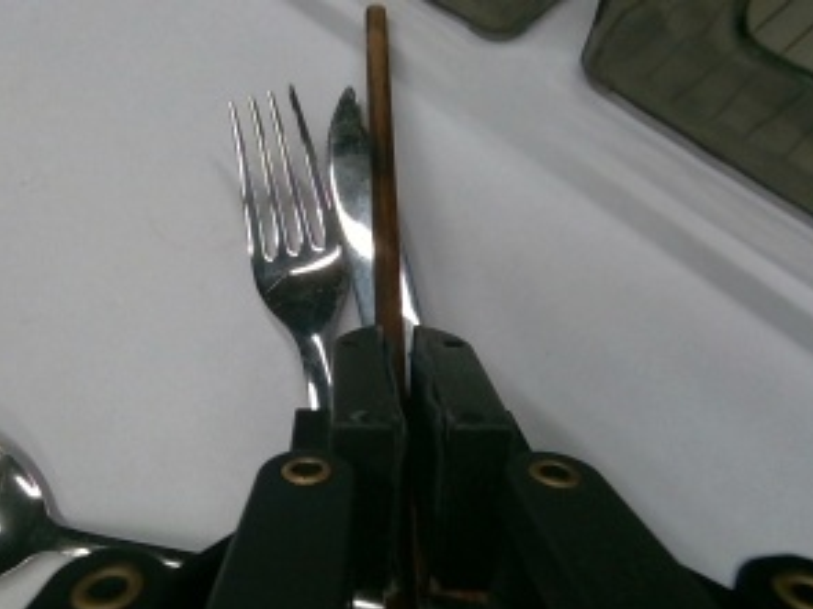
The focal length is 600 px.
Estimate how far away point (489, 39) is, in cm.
18.4
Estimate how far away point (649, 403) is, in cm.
13.2
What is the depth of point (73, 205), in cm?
17.3
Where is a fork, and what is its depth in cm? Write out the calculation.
Location: (293, 235)
Edge pixels: (253, 260), (338, 239)
Size in the image = sqrt((338 - 253)**2 + (260 - 239)**2) = 88 px
Physical size ~ 2.3 cm
Distance = focal length * physical size / size in the image = 600 * 2.3 / 88 = 15.7 cm
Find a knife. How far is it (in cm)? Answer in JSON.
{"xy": [351, 166], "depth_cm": 16.4}
